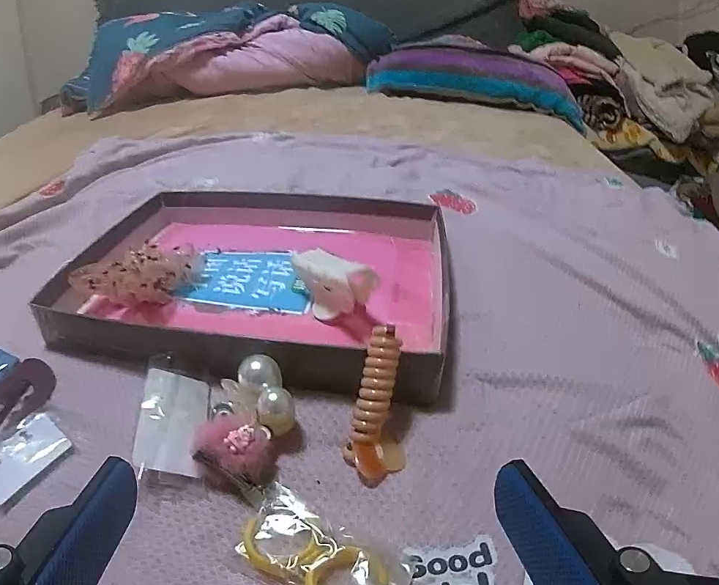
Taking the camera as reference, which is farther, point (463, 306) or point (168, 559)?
point (463, 306)

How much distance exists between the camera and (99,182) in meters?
0.571

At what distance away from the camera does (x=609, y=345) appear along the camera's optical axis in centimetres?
31.4

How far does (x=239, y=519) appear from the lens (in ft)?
0.650

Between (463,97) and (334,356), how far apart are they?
1.111m

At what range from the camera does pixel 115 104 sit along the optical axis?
1.219 metres

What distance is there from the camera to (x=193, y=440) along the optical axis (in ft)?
0.723

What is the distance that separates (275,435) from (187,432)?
5.0 cm

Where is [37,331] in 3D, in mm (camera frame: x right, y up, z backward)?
(-269, -26, -307)

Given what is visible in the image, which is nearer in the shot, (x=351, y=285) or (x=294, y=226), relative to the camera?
(x=351, y=285)

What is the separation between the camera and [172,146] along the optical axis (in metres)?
0.673

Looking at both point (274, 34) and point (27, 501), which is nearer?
point (27, 501)

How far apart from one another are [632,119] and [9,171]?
77.36 inches

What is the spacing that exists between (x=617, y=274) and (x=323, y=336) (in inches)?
11.88

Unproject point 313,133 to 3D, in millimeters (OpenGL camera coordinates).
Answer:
(-76, 277, -745)

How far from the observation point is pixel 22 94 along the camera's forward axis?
6.816 ft

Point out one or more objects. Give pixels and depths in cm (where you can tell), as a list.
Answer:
- bagged yellow hair ties [319,562]
- pink-lined tray [245,202]: 45.8 cm

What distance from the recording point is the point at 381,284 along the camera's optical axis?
37.4cm
